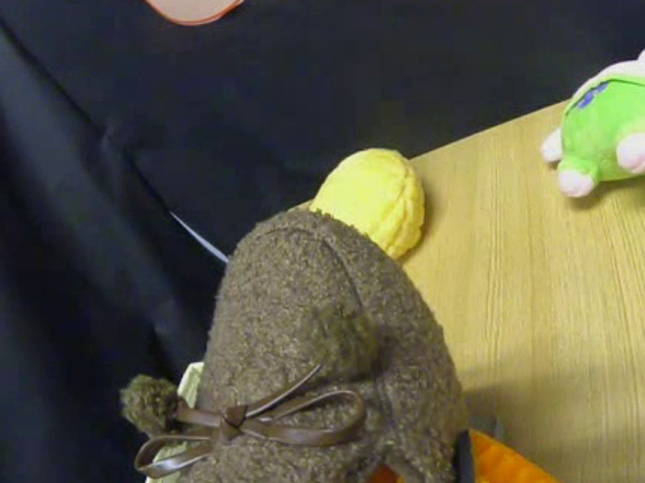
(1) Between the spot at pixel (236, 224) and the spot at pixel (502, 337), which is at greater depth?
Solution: The spot at pixel (236, 224)
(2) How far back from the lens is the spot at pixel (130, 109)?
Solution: 901 mm
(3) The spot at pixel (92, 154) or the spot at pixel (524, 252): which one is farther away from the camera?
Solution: The spot at pixel (92, 154)
